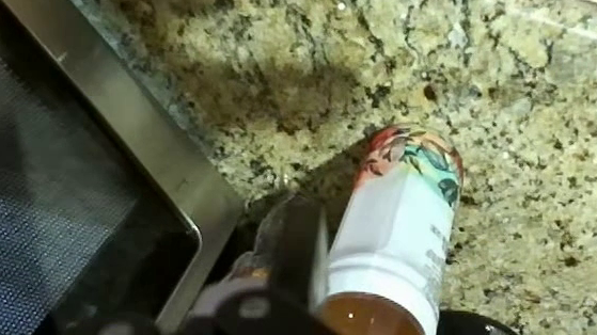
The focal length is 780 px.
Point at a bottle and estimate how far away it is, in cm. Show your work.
Position in the image: (388, 255)
Edge pixels: (341, 225), (447, 251)
Span in pixels = sqrt((447 - 341)^2 + (251 - 225)^2) = 109 px
True span ≈ 5.7 cm
Distance from the camera = focal length * true span / span in pixels = 780 * 5.7 / 109 = 40.8 cm
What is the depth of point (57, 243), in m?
0.388
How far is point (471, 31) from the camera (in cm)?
45.2
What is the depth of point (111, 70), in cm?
45.5
